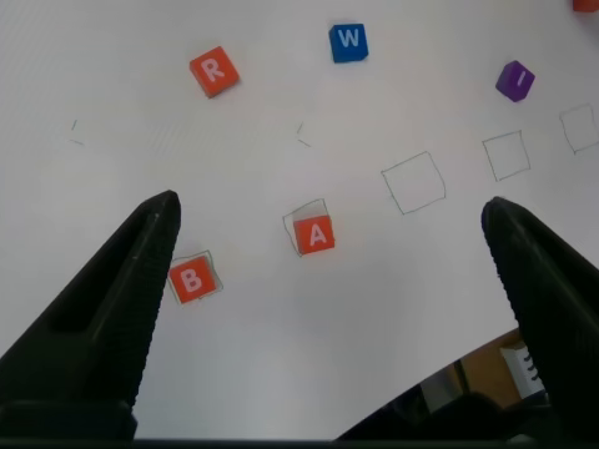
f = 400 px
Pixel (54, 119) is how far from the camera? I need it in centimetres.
approx. 30.9 cm
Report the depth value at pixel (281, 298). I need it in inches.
approx. 14.1 in
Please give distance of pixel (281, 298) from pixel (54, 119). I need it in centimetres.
approx. 23.4 cm
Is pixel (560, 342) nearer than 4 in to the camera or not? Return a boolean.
true
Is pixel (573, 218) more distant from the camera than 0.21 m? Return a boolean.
true
